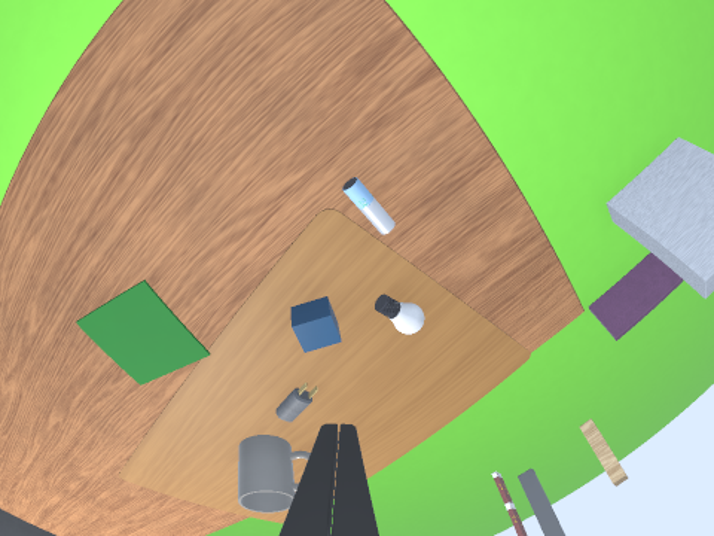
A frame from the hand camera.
The distance between the lens and the tile at <142, 334> is 33.3 cm.
Of the battery at <368, 206> and the spot at pixel <396, 402>, the more remote from the camera is the spot at pixel <396, 402>.
The bulb at <400, 314> is at a depth of 34.2 cm.
The distance from the camera to the spot at pixel <173, 451> is 44.7 cm.
Between the mug at <267, 474> and the block at <316, 325>, the one that lies farther from the camera is the mug.
From the tile at <142, 334> to the mug at <267, 474> it is 21.1 cm.
From the lens, the charger at <295, 404> is about 39.5 cm away.
The direct distance between the battery at <368, 206> and the charger at <295, 404> works out to 22.7 cm.
